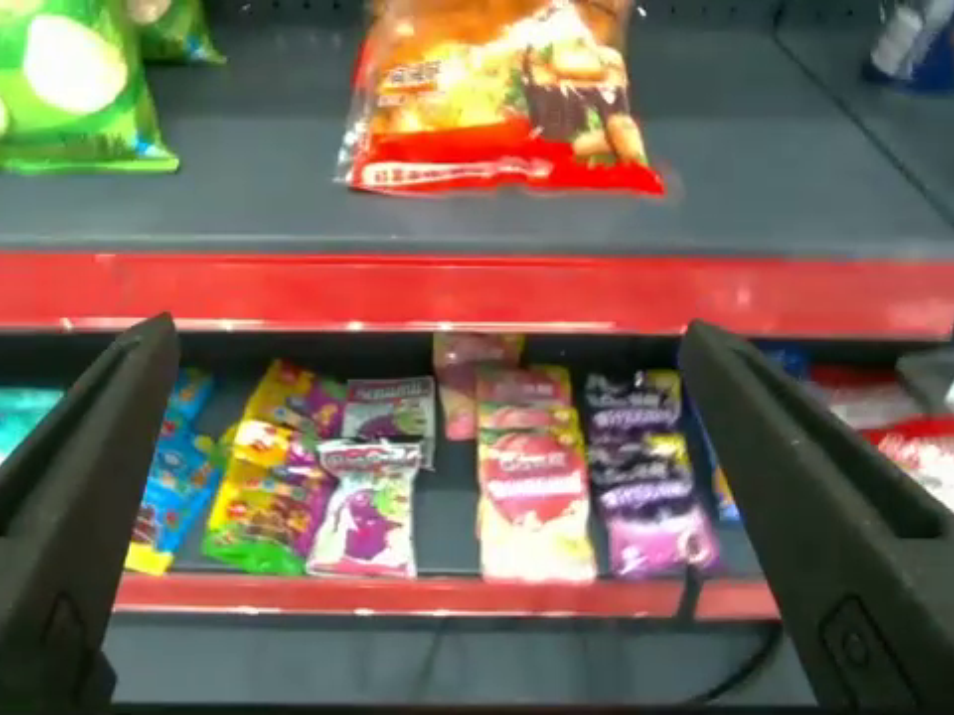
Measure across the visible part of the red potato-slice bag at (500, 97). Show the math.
Actual span ≈ 15.3 cm
Edges: (352, 97), (629, 97)
Span in pixels = 629 - 352 = 277 px
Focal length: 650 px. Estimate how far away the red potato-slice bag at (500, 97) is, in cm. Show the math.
Depth = focal length × actual span / span in pixels = 650 × 15.3 / 277 = 35.9 cm
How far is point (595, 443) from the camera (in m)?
0.730
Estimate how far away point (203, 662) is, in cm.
93.5
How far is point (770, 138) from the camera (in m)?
0.416
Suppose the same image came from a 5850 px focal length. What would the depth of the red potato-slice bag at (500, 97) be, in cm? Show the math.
Depth = focal length × actual span / span in pixels = 5850 × 15.3 / 277 = 323.1 cm
